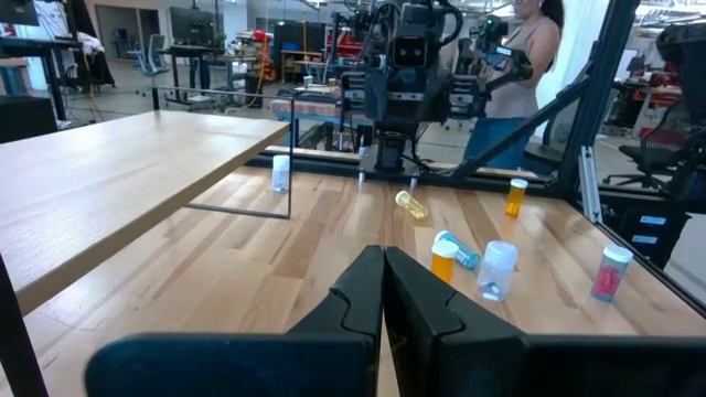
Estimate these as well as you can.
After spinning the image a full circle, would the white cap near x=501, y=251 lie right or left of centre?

right

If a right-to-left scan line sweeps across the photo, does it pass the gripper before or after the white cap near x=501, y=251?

after

